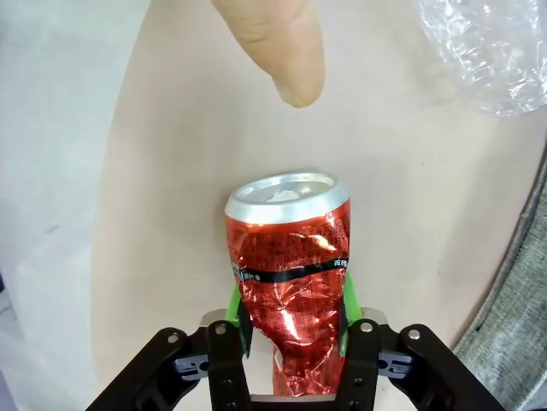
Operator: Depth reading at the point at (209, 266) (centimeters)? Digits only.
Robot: 16.2
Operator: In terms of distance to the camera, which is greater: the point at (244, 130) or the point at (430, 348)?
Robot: point at (244, 130)
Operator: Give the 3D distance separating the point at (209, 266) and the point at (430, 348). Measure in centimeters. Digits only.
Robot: 11.6
